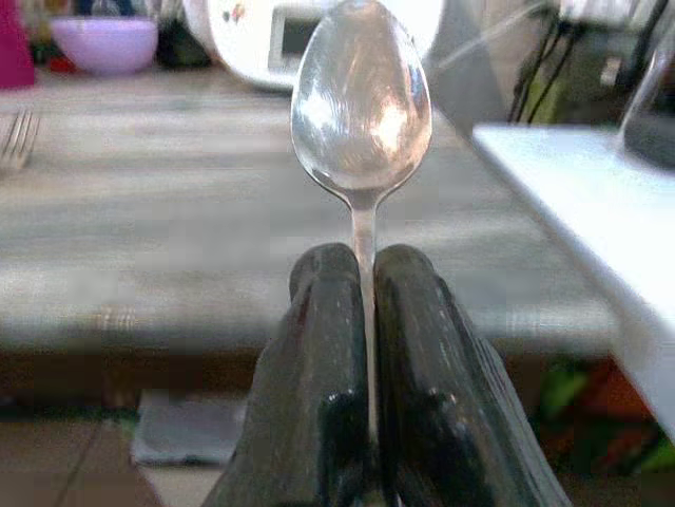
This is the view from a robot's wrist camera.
The spoon at (x=361, y=105) sits 4.8 inches from the camera.
The distance of the spoon at (x=361, y=105) from the surface at (x=394, y=62) is about 0.6 inches.
Depth-wise, the surface at (x=96, y=112) exceeds the surface at (x=394, y=62) by 11.1 inches.
Along the camera's viewing axis, the surface at (x=368, y=34) is 4.8 inches out.
Out of the surface at (x=222, y=16) and the surface at (x=292, y=201), the one further from the camera is the surface at (x=222, y=16).
As far as I can tell, the surface at (x=398, y=166) is 4.8 inches from the camera.
In camera coordinates, the surface at (x=64, y=189) has a depth of 10.0 inches.
